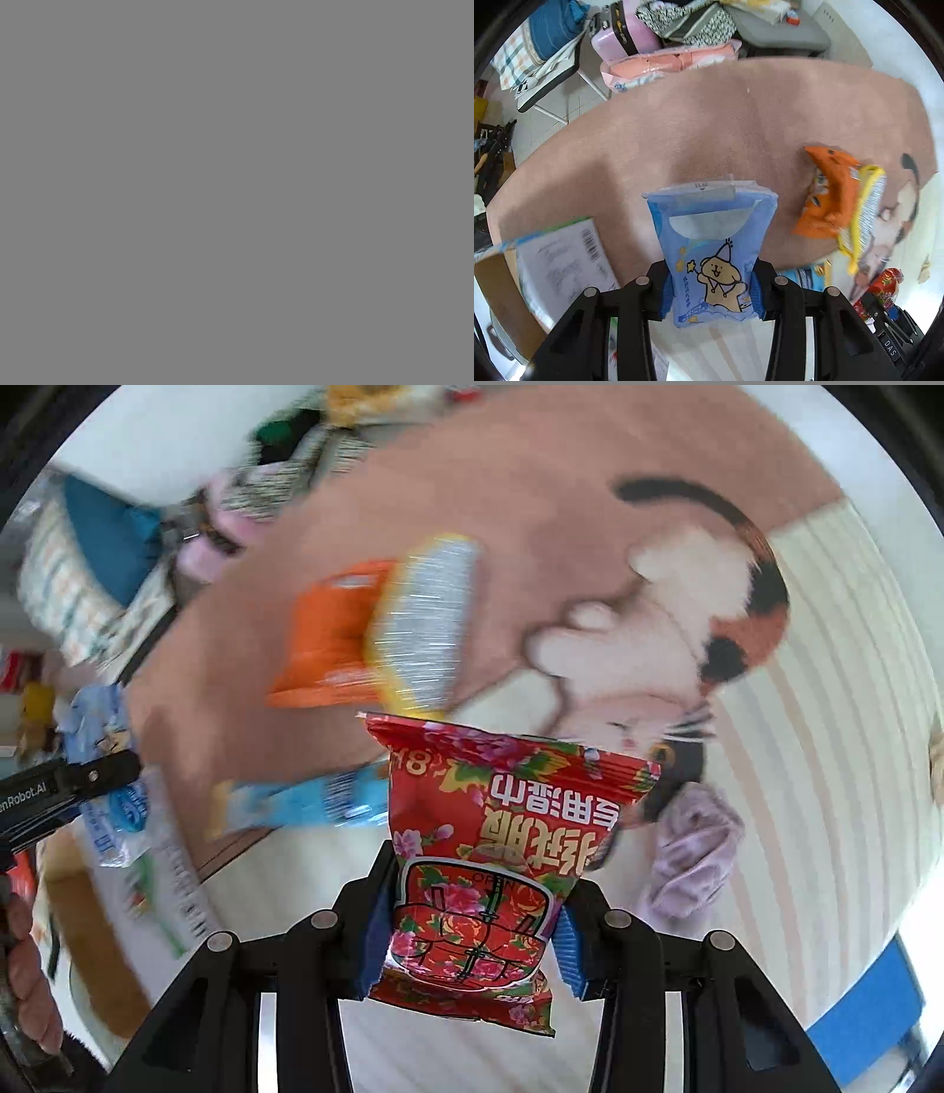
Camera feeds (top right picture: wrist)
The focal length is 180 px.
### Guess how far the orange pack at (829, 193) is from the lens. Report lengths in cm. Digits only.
14

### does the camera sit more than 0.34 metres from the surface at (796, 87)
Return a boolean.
false

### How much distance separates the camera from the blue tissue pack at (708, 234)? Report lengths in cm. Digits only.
9

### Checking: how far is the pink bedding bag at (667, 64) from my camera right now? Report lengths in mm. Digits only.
514

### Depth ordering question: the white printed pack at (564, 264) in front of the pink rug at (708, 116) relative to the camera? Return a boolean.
true

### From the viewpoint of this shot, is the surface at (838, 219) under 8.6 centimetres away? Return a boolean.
false

